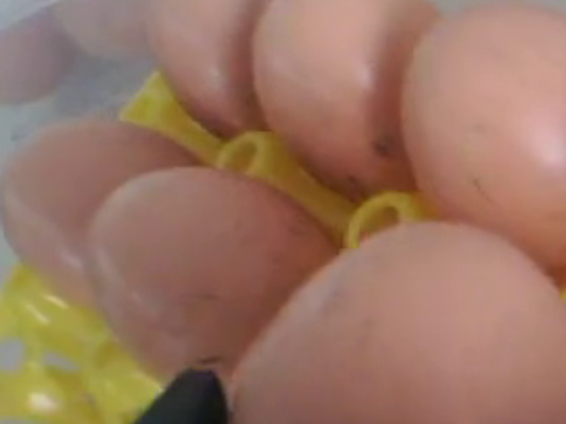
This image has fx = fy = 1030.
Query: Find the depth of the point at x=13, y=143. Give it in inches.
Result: Roughly 15.7 inches.
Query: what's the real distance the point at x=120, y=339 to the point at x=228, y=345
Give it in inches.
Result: Roughly 1.0 inches.
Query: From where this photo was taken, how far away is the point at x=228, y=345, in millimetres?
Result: It's 192 millimetres away.
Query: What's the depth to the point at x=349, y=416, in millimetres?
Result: Roughly 91 millimetres from the viewpoint.
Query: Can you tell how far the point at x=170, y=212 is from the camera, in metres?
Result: Roughly 0.198 metres.
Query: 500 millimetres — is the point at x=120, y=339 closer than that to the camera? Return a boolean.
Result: true
